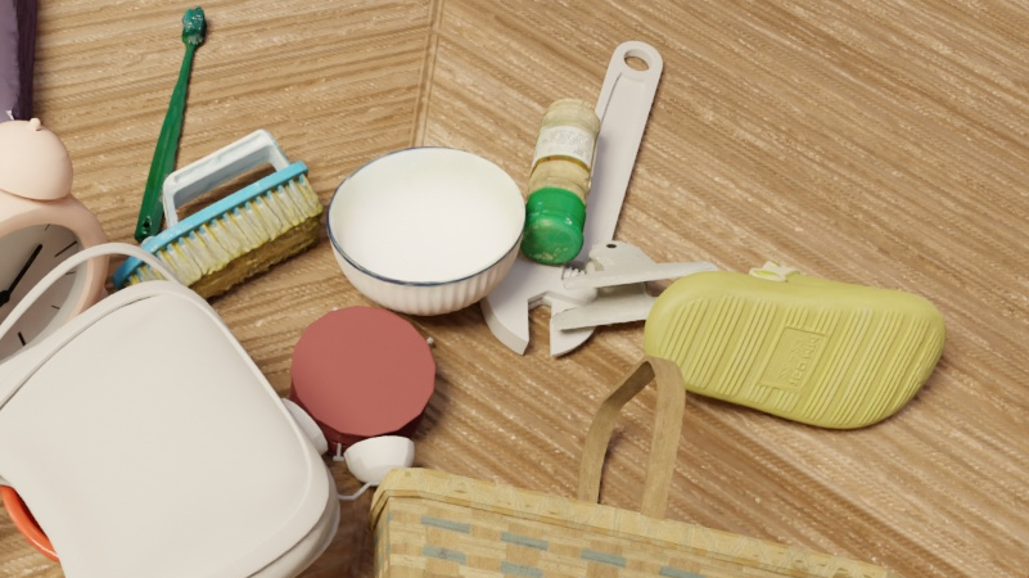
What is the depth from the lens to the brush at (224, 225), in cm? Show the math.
Edges: (112, 278), (307, 174)
Actual size across the view ≈ 13.5 cm
Apparent size = √((307 − 112)² + (278 − 174)²) = 221 px
Focal length ≈ 1180 px
Depth = focal length × actual size / apparent size = 1180 × 13.5 / 221 = 72.1 cm
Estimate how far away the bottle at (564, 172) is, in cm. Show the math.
Edges: (570, 98), (547, 265)
Actual size across the view ≈ 10.7 cm
Apparent size = √((570 − 547)² + (265 − 98)²) = 169 px
Depth = focal length × actual size / apparent size = 1180 × 10.7 / 169 = 74.7 cm
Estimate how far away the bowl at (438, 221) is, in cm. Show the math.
Edges: (327, 228), (523, 228)
Actual size across the view ≈ 12.0 cm
Apparent size = 523 − 327 = 196 px
Depth = focal length × actual size / apparent size = 1180 × 12.0 / 196 = 72.2 cm
